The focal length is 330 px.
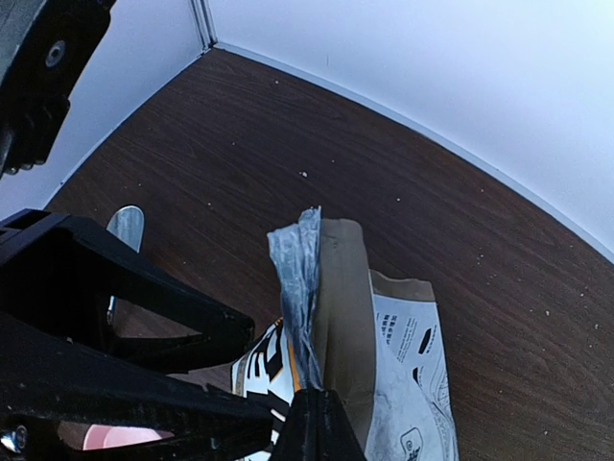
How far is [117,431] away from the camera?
29.1 cm

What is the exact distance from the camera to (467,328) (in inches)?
14.72

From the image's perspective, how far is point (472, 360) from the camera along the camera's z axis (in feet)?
1.168

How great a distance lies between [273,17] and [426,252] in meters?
0.484

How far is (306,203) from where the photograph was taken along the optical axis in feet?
1.477

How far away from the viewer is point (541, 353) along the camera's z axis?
1.159ft

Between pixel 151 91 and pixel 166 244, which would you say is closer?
pixel 166 244

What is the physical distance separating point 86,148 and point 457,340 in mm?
695

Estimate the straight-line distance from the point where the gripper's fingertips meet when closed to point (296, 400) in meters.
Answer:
0.014

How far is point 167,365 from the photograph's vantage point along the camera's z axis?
10.8 centimetres

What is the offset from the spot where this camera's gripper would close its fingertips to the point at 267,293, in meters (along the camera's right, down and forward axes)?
(-0.057, 0.026, 0.304)

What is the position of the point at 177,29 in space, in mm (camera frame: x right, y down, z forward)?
(-285, -424, 564)

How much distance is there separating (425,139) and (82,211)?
581mm

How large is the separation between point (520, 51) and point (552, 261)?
31.5 cm

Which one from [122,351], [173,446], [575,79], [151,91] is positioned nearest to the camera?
[173,446]

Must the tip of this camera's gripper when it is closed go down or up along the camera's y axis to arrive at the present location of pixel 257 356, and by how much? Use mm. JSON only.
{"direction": "down", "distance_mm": 19}

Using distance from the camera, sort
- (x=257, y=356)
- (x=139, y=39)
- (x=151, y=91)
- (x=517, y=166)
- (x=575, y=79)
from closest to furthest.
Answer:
(x=257, y=356) < (x=575, y=79) < (x=517, y=166) < (x=139, y=39) < (x=151, y=91)

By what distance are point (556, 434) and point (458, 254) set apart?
1.022 feet

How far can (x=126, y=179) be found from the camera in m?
0.470

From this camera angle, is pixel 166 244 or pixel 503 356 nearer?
pixel 503 356

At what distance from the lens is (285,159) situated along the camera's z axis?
18.97 inches

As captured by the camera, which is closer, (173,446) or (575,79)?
(173,446)

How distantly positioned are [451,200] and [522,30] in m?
0.266

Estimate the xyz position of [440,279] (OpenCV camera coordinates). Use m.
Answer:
(0.170, 0.066, 0.404)

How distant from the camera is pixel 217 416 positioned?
0.065m

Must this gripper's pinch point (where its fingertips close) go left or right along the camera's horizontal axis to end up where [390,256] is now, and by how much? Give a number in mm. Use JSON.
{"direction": "right", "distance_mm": 102}

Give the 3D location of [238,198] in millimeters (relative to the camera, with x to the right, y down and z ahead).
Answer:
(-104, -43, 453)
